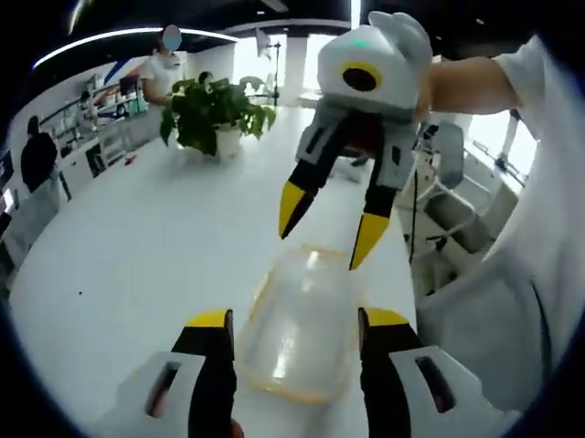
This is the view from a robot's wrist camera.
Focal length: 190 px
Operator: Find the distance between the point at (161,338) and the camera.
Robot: 17.9 cm.
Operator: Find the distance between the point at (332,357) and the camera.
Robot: 19.6 cm.
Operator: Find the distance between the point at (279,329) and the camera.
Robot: 22.2 cm.
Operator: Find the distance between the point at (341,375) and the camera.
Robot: 17.6 cm.
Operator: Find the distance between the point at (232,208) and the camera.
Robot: 40.2 cm.
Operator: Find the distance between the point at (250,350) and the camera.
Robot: 19.5 cm.
